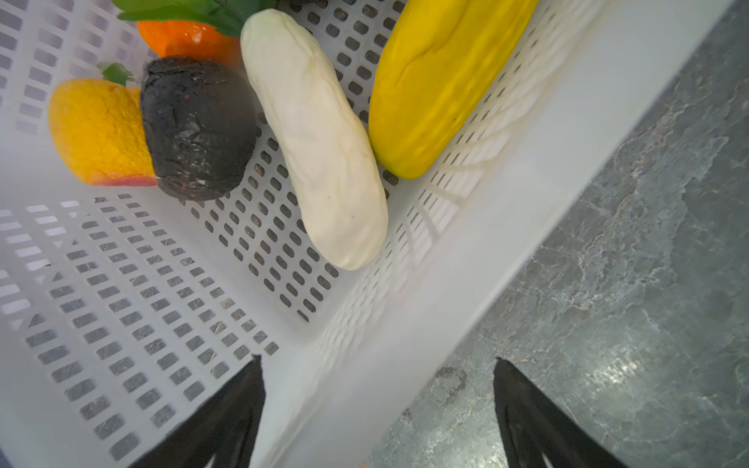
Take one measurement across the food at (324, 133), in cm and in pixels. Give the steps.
Actual size ≈ 3.7 cm
Edges: (282, 150), (359, 121)
Apparent size = √((359 - 282)² + (150 - 121)²) = 82 px
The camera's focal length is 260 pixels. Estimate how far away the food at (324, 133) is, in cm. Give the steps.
Distance = focal length · actual size / apparent size = 260 · 3.7 / 82 = 11.7 cm
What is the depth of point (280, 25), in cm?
12.0
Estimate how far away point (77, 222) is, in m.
0.165
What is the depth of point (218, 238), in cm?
19.3
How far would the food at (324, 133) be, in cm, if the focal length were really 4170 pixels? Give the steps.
Distance = focal length · actual size / apparent size = 4170 · 3.7 / 82 = 188.2 cm
